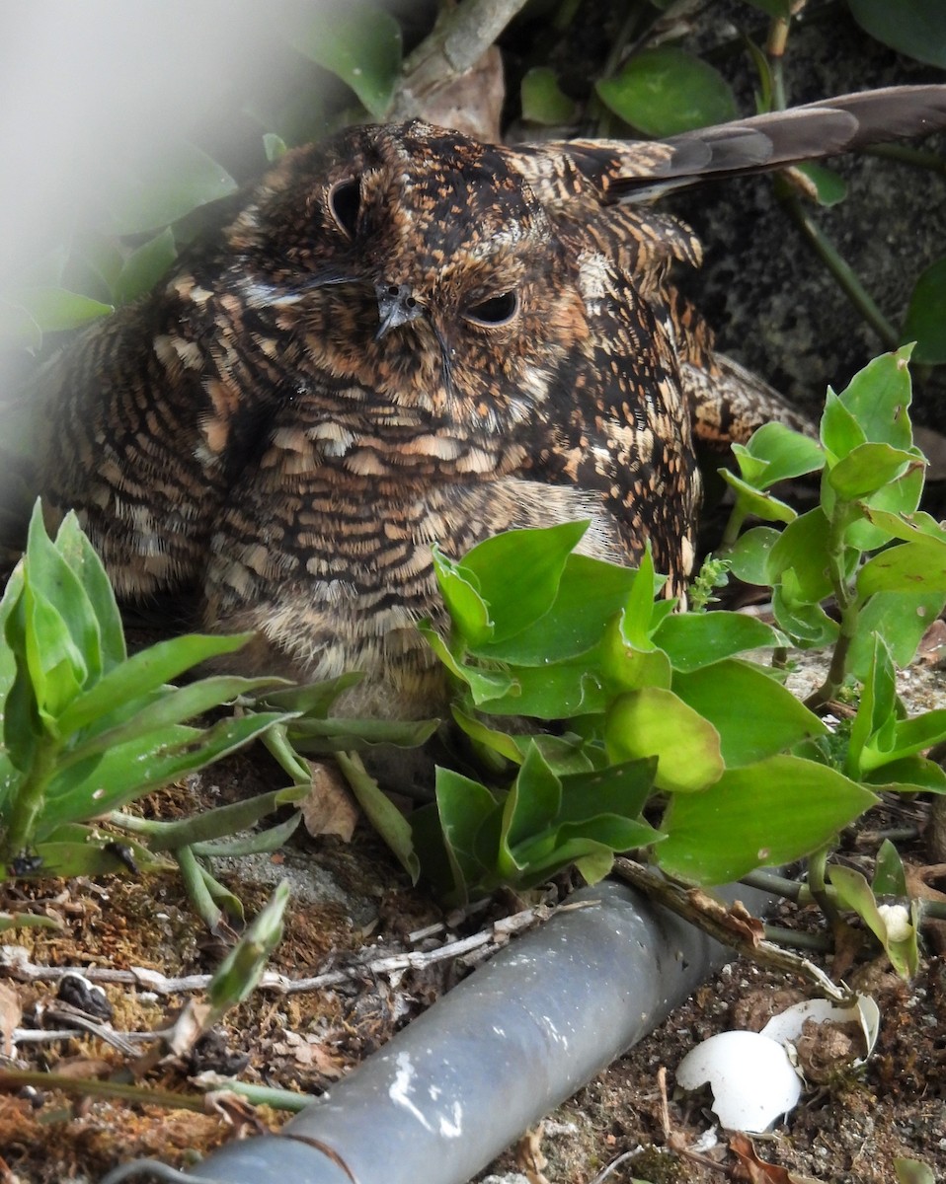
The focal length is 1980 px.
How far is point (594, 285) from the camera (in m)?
0.33
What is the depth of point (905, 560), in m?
0.28
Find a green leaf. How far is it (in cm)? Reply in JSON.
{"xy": [143, 766], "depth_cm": 23.0}
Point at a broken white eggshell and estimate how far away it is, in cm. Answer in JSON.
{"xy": [744, 1078], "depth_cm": 25.9}
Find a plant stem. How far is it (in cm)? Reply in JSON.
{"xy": [843, 605], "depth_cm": 28.9}
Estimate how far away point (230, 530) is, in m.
0.30
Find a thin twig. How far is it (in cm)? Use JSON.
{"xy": [725, 929], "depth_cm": 26.7}
